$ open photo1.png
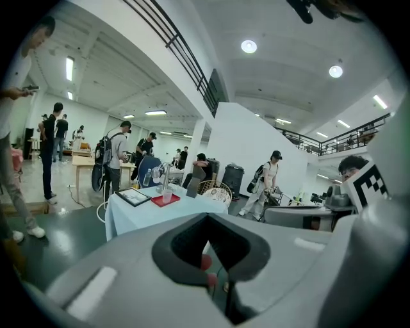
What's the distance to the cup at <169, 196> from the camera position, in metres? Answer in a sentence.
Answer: The z-distance from the camera to the cup at <169, 196> is 0.58 m.
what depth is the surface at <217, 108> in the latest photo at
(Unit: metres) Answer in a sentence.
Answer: From the lens, the surface at <217, 108> in the latest photo is about 3.73 m away.
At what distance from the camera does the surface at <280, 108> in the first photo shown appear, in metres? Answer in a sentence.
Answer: The distance from the camera to the surface at <280, 108> in the first photo shown comes out to 4.70 m.
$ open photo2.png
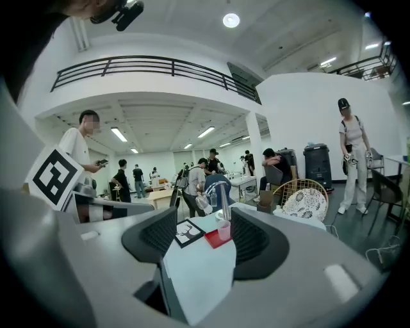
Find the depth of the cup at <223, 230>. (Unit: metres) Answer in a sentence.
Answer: The camera is separated from the cup at <223, 230> by 0.37 m.
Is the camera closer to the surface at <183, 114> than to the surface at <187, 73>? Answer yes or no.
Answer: no
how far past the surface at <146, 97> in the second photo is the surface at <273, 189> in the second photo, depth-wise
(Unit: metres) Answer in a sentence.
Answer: The depth of the surface at <273, 189> in the second photo exceeds that of the surface at <146, 97> in the second photo by 0.38 m.
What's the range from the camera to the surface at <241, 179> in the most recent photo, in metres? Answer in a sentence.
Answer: The surface at <241, 179> in the most recent photo appears at a camera distance of 2.21 m.
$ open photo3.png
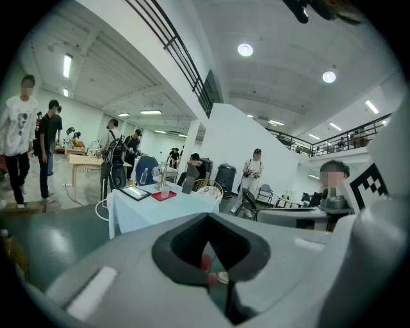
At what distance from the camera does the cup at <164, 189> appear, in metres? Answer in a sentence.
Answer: From the viewpoint of this photo, the cup at <164, 189> is 0.67 m away.
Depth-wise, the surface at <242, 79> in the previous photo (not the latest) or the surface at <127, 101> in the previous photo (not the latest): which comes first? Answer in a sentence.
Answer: Comparing the surface at <242, 79> in the previous photo (not the latest) and the surface at <127, 101> in the previous photo (not the latest), the smaller distance from the camera belongs to the surface at <127, 101> in the previous photo (not the latest).
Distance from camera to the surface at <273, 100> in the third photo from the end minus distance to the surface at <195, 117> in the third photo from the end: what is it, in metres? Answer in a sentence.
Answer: The extra depth of the surface at <273, 100> in the third photo from the end over the surface at <195, 117> in the third photo from the end is 0.67 m.
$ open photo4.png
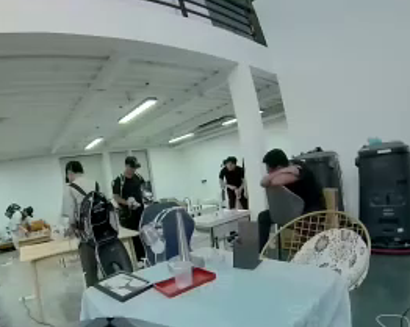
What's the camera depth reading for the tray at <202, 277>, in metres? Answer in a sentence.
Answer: Seen from the camera, the tray at <202, 277> lies at a depth of 0.77 m.
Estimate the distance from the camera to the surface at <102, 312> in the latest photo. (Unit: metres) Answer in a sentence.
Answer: Relative to the camera, the surface at <102, 312> in the latest photo sits at a depth of 0.55 m.
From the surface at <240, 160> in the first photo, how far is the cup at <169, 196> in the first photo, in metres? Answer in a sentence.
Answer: Measured in 3D, the distance from the surface at <240, 160> in the first photo to the cup at <169, 196> in the first photo is 3.19 m.
